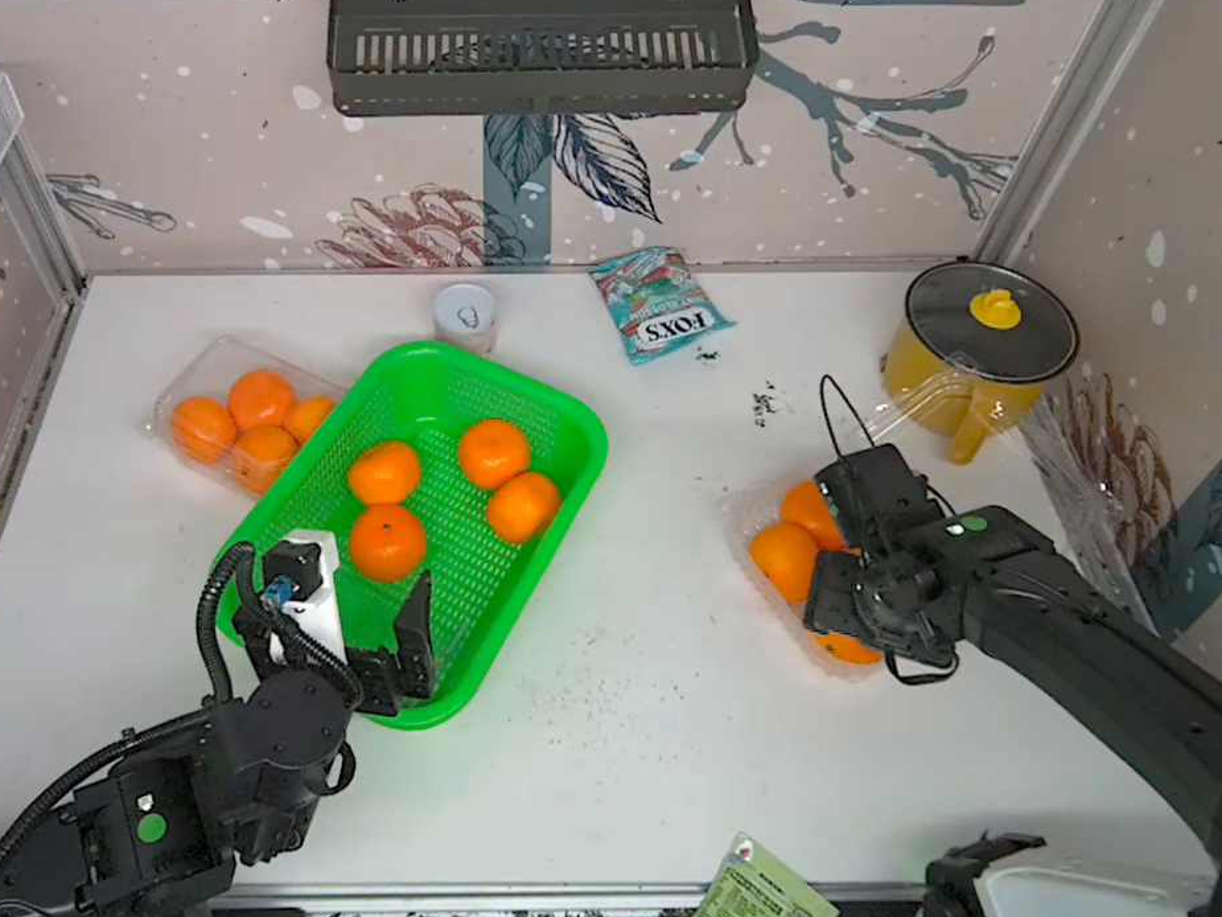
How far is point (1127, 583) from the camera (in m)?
1.008
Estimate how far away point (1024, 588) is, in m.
0.559
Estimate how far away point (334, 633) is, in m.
0.630
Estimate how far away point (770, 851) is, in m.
0.801
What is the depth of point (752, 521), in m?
0.988
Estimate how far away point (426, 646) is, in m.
0.663
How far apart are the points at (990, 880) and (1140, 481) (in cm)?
52.4
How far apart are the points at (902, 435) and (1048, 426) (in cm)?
28.1
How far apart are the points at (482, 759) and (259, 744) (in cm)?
38.9
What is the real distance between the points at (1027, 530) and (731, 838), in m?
0.381
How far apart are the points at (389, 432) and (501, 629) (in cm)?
28.7
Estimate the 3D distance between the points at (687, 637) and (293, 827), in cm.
47.5
